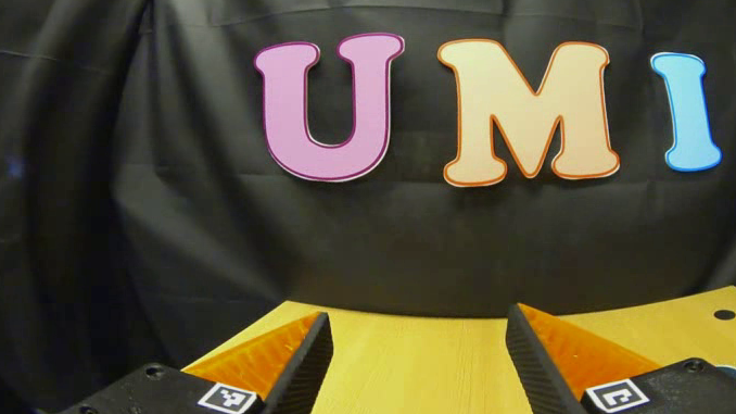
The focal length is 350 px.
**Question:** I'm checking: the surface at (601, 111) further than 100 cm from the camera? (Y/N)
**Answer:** N

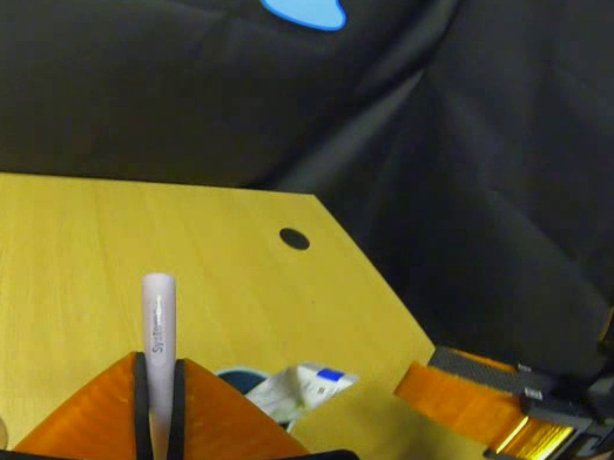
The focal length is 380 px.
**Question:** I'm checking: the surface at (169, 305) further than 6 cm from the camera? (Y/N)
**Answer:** Y

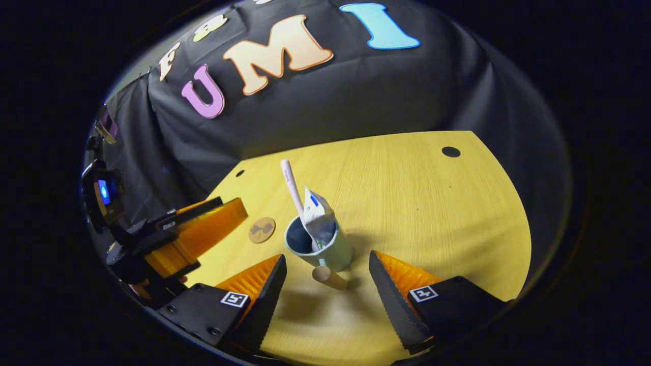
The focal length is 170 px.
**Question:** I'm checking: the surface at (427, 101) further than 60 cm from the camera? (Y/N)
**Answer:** N

